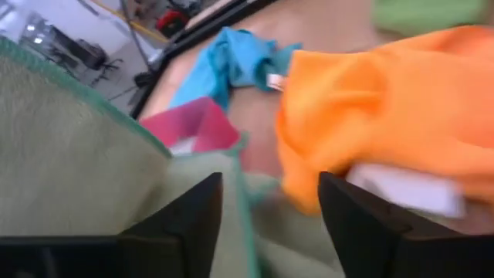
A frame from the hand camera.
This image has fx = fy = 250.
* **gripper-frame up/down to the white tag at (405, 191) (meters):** down by 0.019
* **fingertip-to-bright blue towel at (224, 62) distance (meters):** 0.287
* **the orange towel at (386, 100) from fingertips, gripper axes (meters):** right by 0.080; up by 0.025; forward by 0.067
